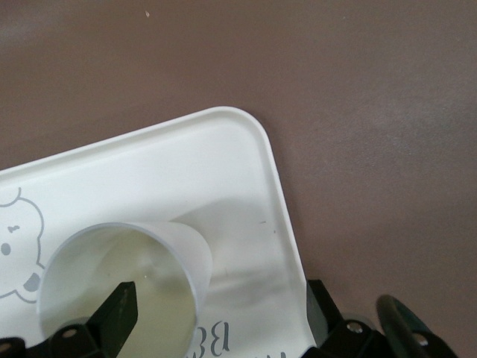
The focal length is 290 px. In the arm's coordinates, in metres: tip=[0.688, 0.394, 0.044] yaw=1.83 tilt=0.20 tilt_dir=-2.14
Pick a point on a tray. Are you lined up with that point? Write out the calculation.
Tray: at (150, 171)
Spot straight below the gripper: (232, 265)
Error right in the picture ≈ -0.061 m
Error up in the picture ≈ 0.068 m
Picture right, in the arm's axes = (cos(yaw), sin(yaw)) = (cos(1.83), sin(1.83)) = (-0.256, 0.967)
Picture up, in the arm's axes = (-sin(yaw), cos(yaw)) = (-0.967, -0.256)
Move = error right * picture right + error up * picture up = -0.061 * (-0.256, 0.967) + 0.068 * (-0.967, -0.256) = (-0.050, -0.076) m
New position = tip + move = (0.688, 0.394) + (-0.050, -0.076) = (0.638, 0.318) m
Length of the move = sqrt((-0.050)^2 + (-0.076)^2) = 0.091 m
Lined up (within 0.02 m)? 0.091 >= 0.02, so no
